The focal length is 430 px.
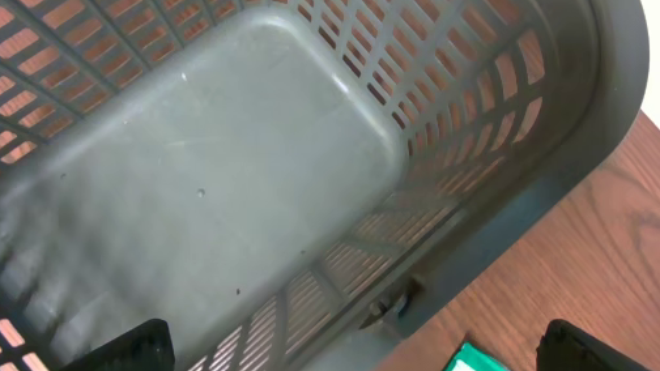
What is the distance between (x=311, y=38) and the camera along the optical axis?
1.446 feet

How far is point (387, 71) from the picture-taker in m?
0.39

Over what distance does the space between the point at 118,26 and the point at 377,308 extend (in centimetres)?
31.2

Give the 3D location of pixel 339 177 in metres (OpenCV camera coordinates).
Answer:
(0.010, -0.008, 0.424)

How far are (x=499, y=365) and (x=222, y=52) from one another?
0.42 meters

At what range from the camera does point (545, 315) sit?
423 mm

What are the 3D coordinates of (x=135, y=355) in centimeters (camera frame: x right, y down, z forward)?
(-3.7, 3.2, 8.2)

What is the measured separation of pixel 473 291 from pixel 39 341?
403 millimetres

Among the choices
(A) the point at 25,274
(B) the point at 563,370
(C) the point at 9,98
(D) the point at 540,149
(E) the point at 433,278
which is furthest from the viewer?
(A) the point at 25,274

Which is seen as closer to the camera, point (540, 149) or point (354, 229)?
point (540, 149)

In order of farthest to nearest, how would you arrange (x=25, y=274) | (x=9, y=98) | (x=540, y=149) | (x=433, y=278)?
(x=25, y=274) → (x=9, y=98) → (x=540, y=149) → (x=433, y=278)

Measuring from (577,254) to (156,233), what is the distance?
0.43m

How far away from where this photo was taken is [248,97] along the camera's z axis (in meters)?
0.43

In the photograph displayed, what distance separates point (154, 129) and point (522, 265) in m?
0.39

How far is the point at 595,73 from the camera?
0.19m

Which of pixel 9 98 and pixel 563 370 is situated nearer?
pixel 563 370

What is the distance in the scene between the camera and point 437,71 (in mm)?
337

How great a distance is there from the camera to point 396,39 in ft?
1.15

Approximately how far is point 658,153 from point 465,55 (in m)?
0.32

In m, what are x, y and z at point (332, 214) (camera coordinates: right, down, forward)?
(0.003, 0.029, 0.417)

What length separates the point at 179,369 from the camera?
1.260 feet

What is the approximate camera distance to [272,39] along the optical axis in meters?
0.44
